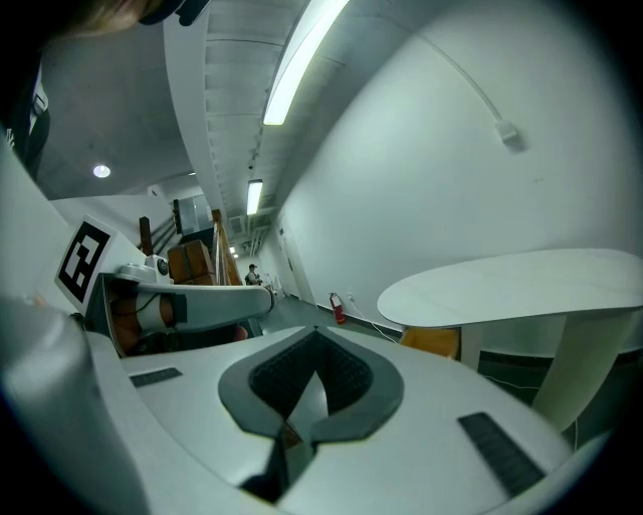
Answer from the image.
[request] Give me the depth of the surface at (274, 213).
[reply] About 11.4 ft
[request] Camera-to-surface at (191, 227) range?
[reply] About 16.6 ft
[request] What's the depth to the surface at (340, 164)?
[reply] About 4.3 ft
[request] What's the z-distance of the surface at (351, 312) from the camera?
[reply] About 6.3 ft
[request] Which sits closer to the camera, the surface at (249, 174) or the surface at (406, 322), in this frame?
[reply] The surface at (406, 322)
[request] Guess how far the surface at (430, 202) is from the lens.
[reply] About 2.5 ft
